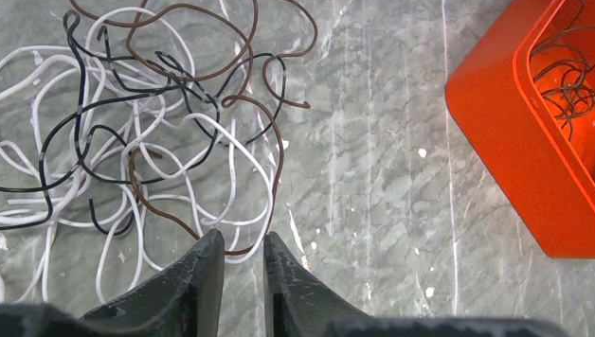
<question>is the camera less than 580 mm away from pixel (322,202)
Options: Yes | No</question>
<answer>Yes</answer>
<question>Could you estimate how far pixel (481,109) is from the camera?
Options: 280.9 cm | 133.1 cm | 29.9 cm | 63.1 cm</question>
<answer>29.9 cm</answer>
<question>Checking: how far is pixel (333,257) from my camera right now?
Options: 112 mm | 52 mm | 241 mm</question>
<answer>241 mm</answer>
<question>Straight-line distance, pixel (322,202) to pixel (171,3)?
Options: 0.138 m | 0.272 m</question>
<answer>0.138 m</answer>
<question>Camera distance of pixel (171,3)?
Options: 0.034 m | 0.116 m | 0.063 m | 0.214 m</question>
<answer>0.214 m</answer>
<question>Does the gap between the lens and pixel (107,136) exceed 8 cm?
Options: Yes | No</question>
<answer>Yes</answer>
